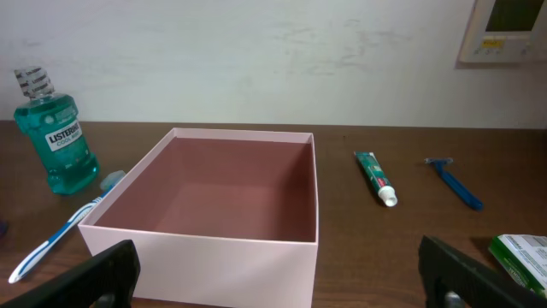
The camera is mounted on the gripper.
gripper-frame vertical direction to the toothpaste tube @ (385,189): Down.
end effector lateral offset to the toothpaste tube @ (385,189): Right 155 millimeters.
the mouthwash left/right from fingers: Left 296 millimeters.
